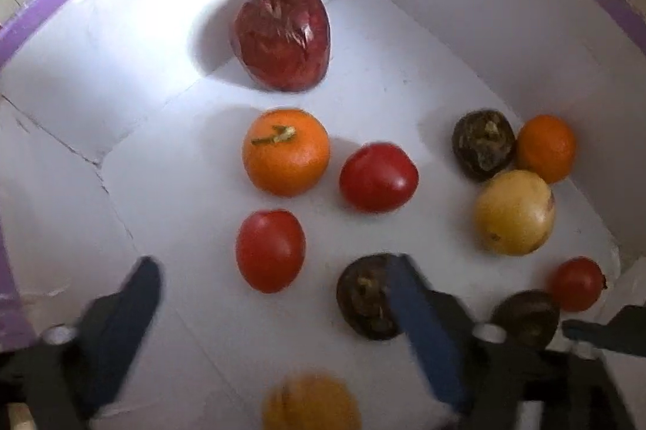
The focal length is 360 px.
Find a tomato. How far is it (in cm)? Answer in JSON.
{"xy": [269, 242], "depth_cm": 16.0}
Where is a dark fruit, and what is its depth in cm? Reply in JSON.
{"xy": [484, 139], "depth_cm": 17.0}
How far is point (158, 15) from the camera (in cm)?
17.0
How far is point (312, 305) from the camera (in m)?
0.172
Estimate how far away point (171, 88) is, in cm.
21.4
